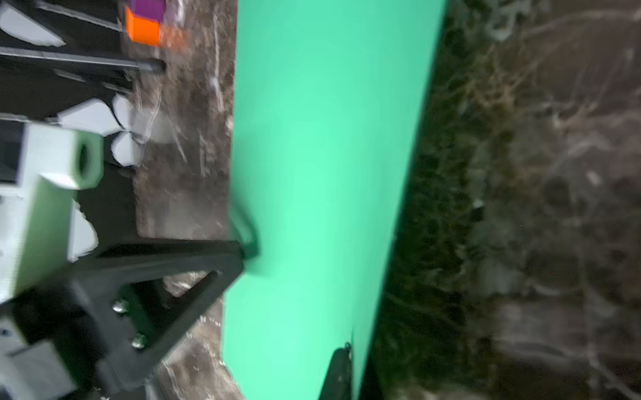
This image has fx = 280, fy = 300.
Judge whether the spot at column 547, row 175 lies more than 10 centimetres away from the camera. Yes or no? no
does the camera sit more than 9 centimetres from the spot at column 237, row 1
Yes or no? yes
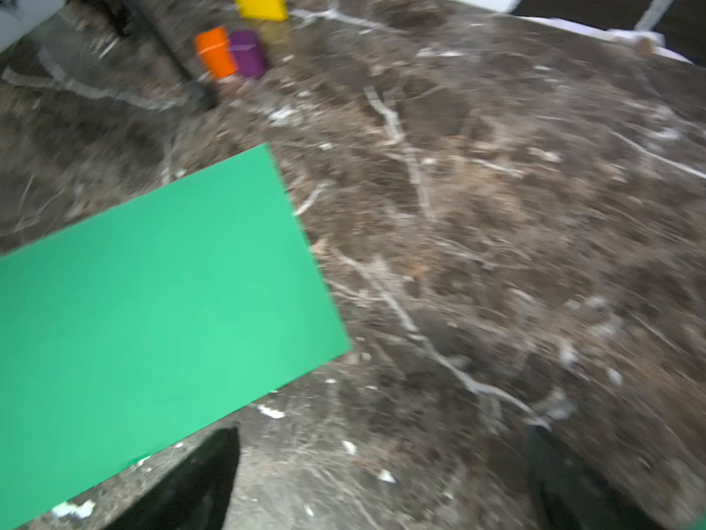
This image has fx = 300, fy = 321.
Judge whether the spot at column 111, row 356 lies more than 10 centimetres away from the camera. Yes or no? yes
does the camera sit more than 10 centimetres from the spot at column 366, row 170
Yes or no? yes
